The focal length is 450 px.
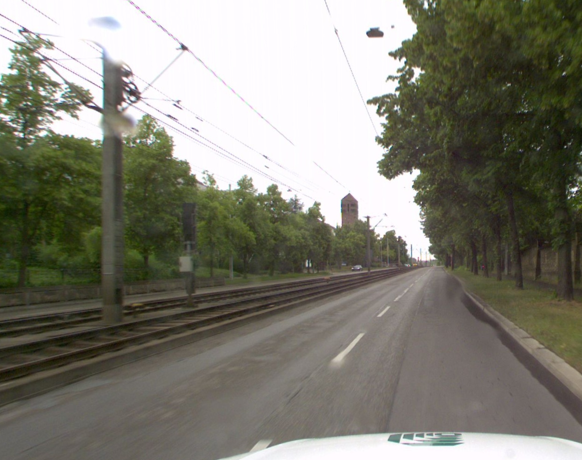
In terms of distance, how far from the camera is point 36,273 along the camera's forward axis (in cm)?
3632

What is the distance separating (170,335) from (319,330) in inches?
121

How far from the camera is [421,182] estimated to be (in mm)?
26708

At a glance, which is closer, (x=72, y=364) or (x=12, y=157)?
(x=72, y=364)

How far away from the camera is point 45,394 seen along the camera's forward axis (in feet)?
20.1

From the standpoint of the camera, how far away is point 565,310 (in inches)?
392

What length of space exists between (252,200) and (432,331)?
41150 millimetres

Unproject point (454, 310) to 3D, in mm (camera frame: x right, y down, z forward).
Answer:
(5147, 2484, 13408)

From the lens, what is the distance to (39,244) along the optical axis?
40216 mm

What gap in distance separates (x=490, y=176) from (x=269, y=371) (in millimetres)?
13182

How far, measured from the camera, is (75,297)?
1071 inches

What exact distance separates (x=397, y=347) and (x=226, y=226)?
39.1m

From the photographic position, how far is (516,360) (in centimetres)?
614

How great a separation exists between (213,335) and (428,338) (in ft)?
14.5

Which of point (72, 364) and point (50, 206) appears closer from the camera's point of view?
point (72, 364)

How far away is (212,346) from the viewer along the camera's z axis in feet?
29.3

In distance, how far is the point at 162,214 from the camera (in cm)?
3550

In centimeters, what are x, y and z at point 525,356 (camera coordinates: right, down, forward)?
(368, 197, 637)

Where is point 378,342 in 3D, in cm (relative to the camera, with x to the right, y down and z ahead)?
(169, 214, 850)

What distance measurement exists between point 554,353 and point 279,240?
1849 inches

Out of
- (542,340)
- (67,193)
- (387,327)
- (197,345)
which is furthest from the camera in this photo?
(67,193)

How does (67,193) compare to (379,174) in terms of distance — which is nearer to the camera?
(379,174)

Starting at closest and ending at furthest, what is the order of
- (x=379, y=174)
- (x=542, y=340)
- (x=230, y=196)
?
1. (x=542, y=340)
2. (x=379, y=174)
3. (x=230, y=196)
